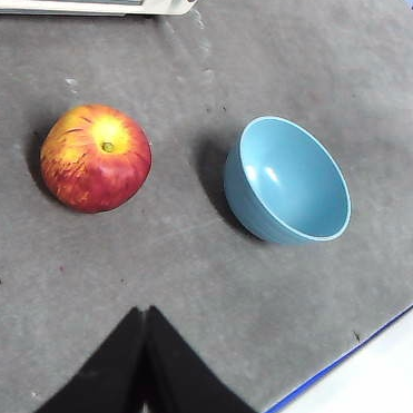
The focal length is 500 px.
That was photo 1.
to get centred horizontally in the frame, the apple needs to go right.
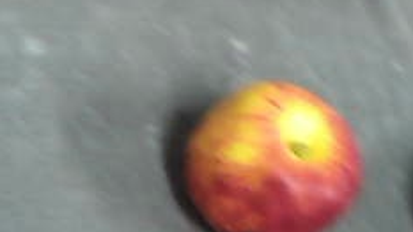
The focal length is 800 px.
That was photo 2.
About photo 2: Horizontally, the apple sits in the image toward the right.
